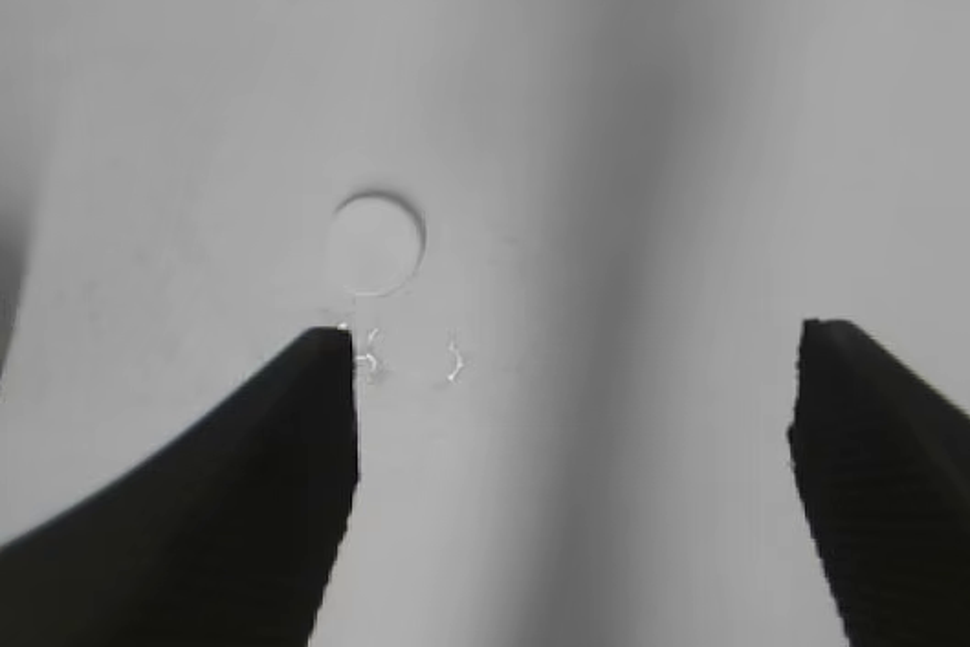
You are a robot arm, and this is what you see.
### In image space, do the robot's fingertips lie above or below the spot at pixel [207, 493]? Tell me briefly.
The robot's fingertips appear above the spot at pixel [207, 493] in the photo.

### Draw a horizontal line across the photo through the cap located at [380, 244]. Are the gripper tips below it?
Yes.

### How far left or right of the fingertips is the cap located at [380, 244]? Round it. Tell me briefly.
Estimate: 3 in left.

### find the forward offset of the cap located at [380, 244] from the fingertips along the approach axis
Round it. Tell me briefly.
About 9 in along the axis.

